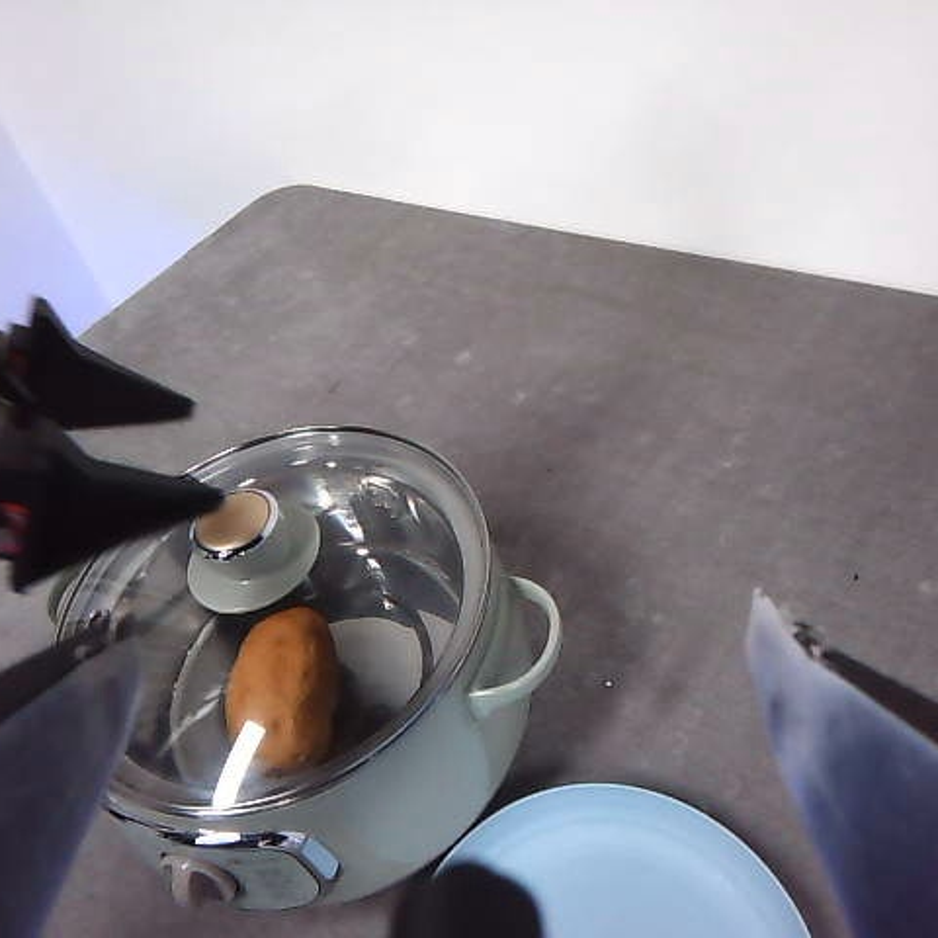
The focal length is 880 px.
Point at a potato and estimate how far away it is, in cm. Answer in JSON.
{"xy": [284, 675], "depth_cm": 47.0}
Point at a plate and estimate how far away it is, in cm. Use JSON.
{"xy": [608, 858], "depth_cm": 46.4}
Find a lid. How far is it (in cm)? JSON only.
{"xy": [335, 571], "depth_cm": 58.2}
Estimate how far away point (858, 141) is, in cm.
66.1
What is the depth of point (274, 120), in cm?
103.3
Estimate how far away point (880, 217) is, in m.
0.691
